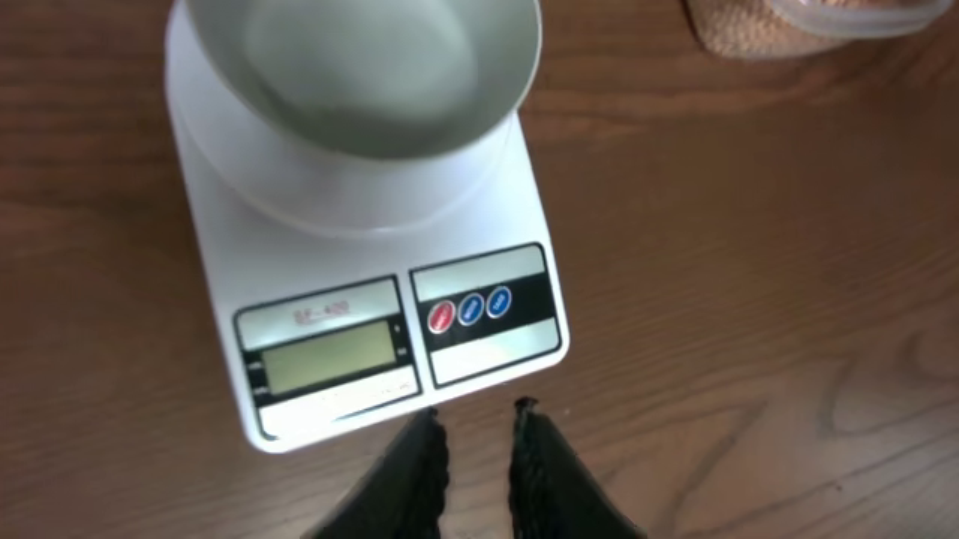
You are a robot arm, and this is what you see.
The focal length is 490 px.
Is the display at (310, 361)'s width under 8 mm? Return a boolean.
False
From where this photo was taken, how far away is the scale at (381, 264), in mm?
214
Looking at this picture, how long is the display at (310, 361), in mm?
52
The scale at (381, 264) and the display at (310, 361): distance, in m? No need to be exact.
0.05
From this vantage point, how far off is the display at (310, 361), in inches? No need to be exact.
8
